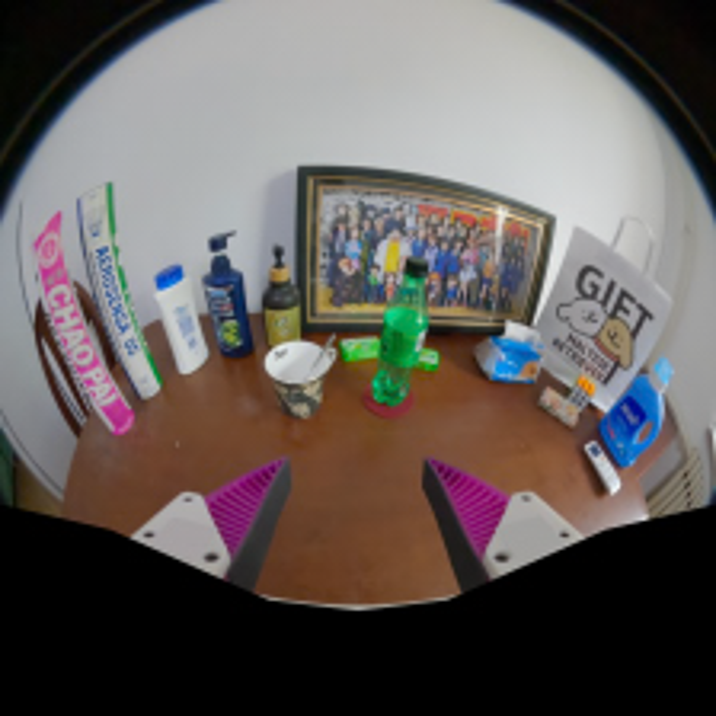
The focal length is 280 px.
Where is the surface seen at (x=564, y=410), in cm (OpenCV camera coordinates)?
(43.2, 11.3, 46.1)

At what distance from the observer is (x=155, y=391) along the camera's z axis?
42.5 centimetres

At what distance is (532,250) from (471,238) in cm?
19.2

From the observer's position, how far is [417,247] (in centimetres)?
54.3

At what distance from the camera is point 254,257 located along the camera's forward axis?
1.876 feet

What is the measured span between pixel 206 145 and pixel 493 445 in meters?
0.810

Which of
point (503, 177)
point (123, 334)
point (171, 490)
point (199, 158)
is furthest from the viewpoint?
point (503, 177)

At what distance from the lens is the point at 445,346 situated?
2.025 feet

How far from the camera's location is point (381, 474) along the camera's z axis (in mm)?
375

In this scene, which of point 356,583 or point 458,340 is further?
point 458,340

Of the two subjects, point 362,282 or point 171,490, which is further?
point 362,282

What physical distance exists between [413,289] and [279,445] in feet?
0.960

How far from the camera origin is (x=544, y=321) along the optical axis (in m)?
0.549

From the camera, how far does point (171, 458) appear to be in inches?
13.42

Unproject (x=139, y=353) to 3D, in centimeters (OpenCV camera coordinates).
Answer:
(-37.6, -0.6, 36.7)

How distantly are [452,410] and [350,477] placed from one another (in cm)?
22.2

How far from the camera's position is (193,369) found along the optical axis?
0.484m

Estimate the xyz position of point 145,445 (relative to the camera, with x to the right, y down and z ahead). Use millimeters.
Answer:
(-356, 149, 344)

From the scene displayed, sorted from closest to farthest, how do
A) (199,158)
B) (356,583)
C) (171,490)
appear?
(356,583) → (171,490) → (199,158)

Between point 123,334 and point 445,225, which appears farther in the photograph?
point 445,225

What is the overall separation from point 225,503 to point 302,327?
514mm

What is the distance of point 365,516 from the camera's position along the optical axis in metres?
0.324

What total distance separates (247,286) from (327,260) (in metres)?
0.217
